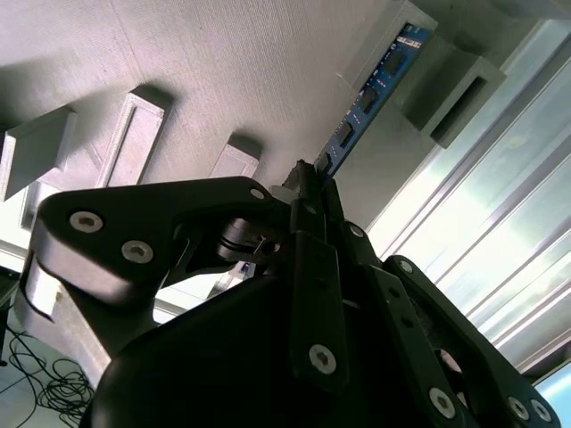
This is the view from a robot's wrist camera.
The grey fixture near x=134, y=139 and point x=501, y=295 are 0.243 m apart.
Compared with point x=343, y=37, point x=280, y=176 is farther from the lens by 0.034 m.
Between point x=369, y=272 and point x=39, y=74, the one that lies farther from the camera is point x=39, y=74.
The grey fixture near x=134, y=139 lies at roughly 0.162 m from the camera.
